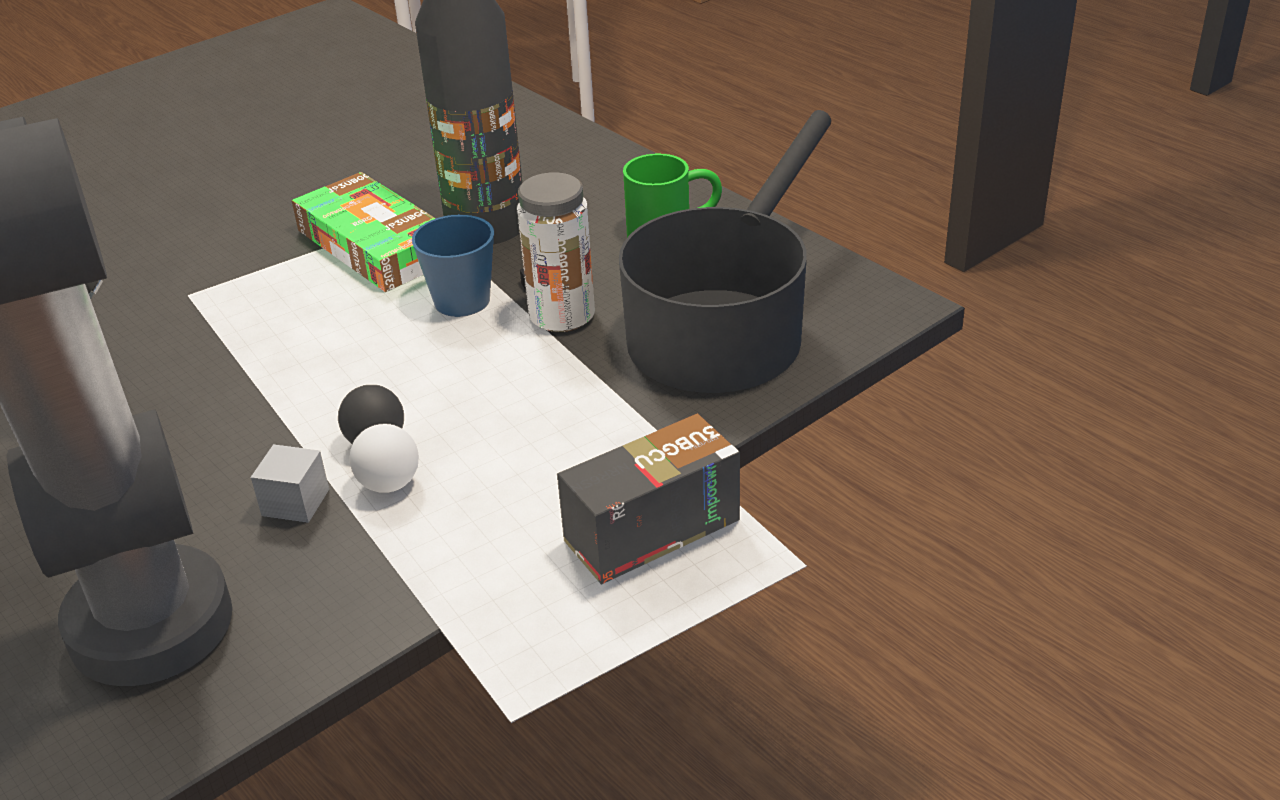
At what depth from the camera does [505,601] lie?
3.526ft

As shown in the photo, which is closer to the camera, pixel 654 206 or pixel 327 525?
pixel 327 525

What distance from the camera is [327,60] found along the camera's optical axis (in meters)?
1.883

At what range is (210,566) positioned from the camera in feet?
3.512

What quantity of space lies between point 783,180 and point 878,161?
186.8 cm

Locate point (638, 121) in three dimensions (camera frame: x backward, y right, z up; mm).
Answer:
(-3370, -4, 665)

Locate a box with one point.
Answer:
(364,228)

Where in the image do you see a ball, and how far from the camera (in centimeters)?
(368, 410), 118.9 centimeters

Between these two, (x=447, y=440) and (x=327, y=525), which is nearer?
(x=327, y=525)

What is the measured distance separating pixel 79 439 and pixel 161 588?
17.1 centimetres

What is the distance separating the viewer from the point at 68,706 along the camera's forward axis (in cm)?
101.3

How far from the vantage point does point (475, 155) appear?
4.677 ft

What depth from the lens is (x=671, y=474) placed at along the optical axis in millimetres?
1072

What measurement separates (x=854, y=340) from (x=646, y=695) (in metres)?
0.824

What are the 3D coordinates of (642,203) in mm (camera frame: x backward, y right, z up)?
(-1435, 3, 200)

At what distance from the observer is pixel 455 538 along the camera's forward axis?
1133 millimetres

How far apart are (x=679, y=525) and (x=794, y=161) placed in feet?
1.486

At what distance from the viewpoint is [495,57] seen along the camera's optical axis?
4.522 feet

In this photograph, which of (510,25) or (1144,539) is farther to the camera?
(510,25)
